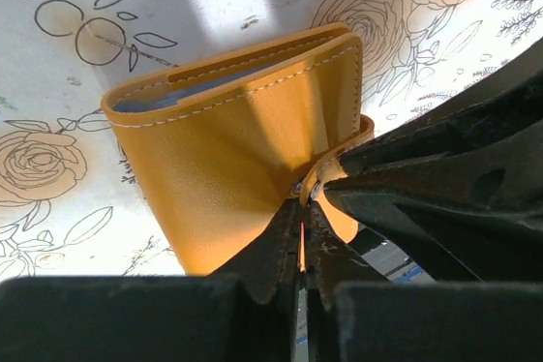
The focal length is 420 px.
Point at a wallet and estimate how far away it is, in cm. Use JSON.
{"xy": [234, 124], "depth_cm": 11.1}
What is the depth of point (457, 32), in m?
0.16
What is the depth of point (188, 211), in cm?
12.4
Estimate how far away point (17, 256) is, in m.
0.13
